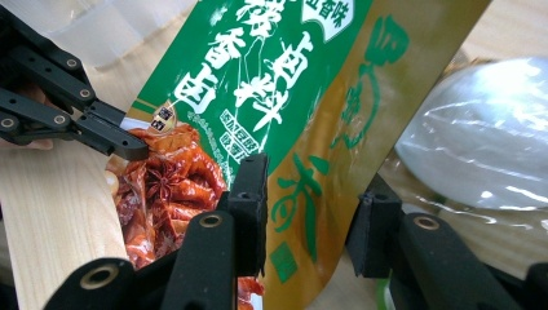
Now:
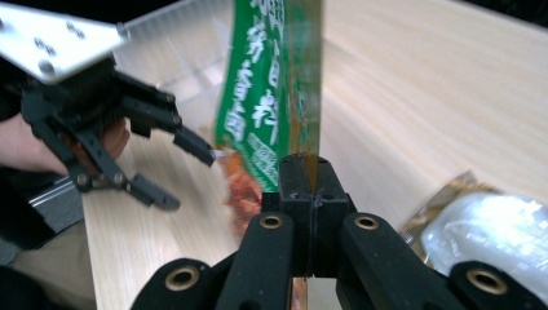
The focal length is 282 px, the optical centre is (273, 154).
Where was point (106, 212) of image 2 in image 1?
[22, 172]
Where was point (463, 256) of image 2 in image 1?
[447, 148]
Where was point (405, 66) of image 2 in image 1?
out of view
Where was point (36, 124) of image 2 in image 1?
out of view
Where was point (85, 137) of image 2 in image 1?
moved
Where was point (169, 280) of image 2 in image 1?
on the gripper
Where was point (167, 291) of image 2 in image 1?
on the gripper
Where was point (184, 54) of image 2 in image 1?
out of view
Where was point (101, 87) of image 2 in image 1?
moved
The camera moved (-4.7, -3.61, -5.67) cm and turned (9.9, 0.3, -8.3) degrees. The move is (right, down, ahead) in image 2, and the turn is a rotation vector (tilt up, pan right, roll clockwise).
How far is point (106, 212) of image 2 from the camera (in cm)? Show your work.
In image 1: (22, 172)
Lens distortion: small
With the camera's turn undone = (22, 172) rotated by (-9.9, -0.3, 8.3) degrees = (12, 184)
Disparity in x = 12 − 106 = -94 px
Pixels from centre = 12 − 273 = -261 px
Depth = (focal length × move right − pixels from centre × move ahead) ÷ disparity = (282 × (-4.7) − (-261) × (-5.67)) ÷ (-94) = (-1325.4 − 1479.87) ÷ (-94) = -2805.27 ÷ (-94) = 29.8 cm
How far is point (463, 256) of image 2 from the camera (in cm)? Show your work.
In image 1: (447, 148)
Lens distortion: small
With the camera's turn undone = (447, 148) rotated by (-9.9, -0.3, 8.3) degrees = (444, 223)
Disparity in y = 223 − 256 = -33 px
Pixels from centre = 223 − 154 = 69 px
Depth = (focal length × move down − pixels from centre × move ahead) ÷ disparity = (282 × (-3.61) − 69 × (-5.67)) ÷ (-33) = (-1018.02 − (-391.23)) ÷ (-33) = -626.79 ÷ (-33) = 19.0 cm
